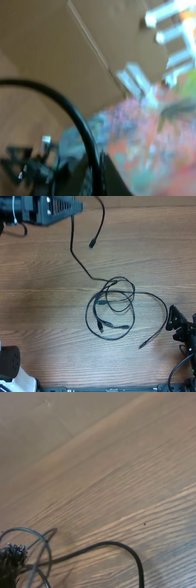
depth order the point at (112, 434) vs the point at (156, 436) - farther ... The point at (112, 434)
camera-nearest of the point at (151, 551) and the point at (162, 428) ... The point at (151, 551)
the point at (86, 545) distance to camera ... 30.6 cm
